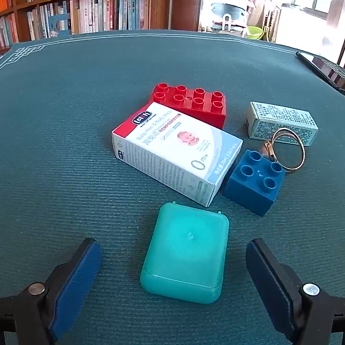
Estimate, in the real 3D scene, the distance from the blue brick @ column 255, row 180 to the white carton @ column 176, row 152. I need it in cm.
The distance is about 5.1 cm.
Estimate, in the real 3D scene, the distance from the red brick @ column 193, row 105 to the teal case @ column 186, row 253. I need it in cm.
The distance is about 11.8 cm.
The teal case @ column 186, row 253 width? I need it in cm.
The teal case @ column 186, row 253: about 3.8 cm.
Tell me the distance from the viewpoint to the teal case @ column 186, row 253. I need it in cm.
10.7 cm.
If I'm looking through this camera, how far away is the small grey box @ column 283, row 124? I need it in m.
The camera is 0.171 m from the small grey box @ column 283, row 124.
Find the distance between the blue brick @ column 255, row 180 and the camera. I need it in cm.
About 13.5 cm from the camera.
